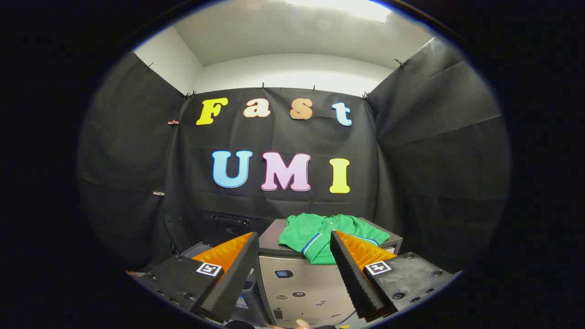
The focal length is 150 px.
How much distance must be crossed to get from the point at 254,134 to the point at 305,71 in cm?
105.1

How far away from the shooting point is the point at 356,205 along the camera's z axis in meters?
1.029

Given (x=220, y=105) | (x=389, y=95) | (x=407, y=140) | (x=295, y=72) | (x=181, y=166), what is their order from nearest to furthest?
(x=407, y=140)
(x=389, y=95)
(x=181, y=166)
(x=220, y=105)
(x=295, y=72)

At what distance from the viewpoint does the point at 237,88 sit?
122.2 centimetres

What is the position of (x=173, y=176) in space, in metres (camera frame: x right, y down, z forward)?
(-1.051, 0.057, 0.969)

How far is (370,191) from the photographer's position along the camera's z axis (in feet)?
3.400

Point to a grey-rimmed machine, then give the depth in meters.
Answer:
[196,248], 0.508 meters

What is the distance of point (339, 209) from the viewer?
3.385ft

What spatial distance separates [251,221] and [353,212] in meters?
0.751

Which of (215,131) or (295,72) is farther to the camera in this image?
(295,72)

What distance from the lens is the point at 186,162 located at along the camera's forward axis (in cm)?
101.9

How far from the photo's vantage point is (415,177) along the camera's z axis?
28.32 inches

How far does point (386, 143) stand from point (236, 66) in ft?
6.456

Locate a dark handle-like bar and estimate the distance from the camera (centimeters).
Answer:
[231,220], 60.4 centimeters

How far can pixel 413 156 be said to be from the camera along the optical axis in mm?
737

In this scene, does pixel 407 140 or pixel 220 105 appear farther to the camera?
pixel 220 105

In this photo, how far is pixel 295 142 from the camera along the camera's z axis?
1.133 m

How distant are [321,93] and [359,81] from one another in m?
0.588

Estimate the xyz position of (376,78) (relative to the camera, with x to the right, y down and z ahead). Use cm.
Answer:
(101.1, -132.3, 132.0)
